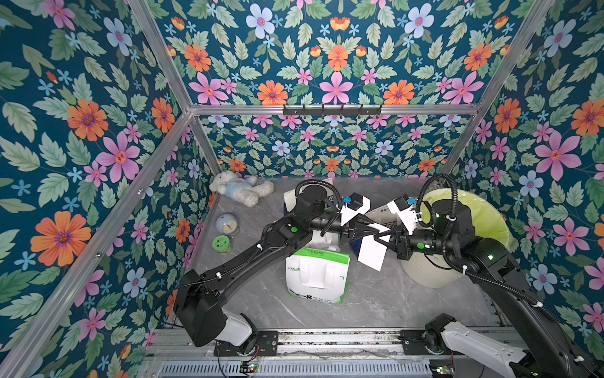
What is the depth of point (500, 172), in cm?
87.5
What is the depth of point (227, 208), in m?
1.113
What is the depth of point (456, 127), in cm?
103.0
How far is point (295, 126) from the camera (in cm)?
103.2
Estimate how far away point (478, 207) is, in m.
0.772
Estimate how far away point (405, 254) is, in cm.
53.5
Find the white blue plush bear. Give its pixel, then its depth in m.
(242, 189), 1.068 m
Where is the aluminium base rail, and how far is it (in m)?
(300, 345), 0.762 m
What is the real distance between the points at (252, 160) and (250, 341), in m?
0.808
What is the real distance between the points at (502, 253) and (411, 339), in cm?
46.5
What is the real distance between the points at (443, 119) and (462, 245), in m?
0.738
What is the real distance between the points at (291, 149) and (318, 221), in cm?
63.7
